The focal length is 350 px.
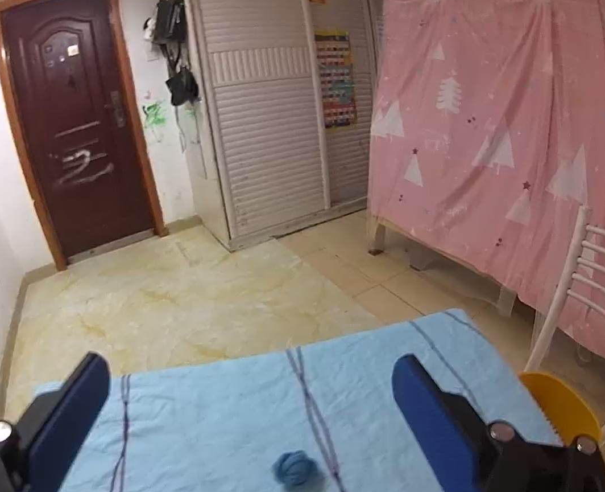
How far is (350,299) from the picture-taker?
67.68 inches

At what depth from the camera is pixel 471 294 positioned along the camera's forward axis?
1617 millimetres

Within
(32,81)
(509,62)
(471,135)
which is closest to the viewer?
(509,62)

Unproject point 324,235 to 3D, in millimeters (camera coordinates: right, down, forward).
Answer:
(150, -71, 2341)

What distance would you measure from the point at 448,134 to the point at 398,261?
2.663 ft

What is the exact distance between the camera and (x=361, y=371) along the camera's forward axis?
1.220ft

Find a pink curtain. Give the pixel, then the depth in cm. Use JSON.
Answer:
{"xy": [529, 133], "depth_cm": 113.9}

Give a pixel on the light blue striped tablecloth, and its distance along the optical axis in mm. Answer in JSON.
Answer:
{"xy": [199, 452], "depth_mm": 282}

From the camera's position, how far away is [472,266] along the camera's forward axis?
1467 mm

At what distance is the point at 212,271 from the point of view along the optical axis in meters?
2.008

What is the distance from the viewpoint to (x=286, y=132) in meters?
2.109

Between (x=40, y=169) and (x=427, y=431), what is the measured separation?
257.6 centimetres

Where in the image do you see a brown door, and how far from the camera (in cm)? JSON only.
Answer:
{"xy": [80, 122], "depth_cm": 191.3}

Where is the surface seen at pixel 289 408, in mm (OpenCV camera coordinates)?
(-10, 165, 331)

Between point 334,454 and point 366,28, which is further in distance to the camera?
point 366,28

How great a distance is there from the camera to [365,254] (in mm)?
2090

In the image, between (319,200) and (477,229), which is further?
(319,200)

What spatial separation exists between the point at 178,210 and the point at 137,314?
1075 millimetres

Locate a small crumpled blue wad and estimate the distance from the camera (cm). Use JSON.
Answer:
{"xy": [297, 473], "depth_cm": 24.6}

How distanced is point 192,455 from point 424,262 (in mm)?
1798

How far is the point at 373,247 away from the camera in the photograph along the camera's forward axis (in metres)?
2.062
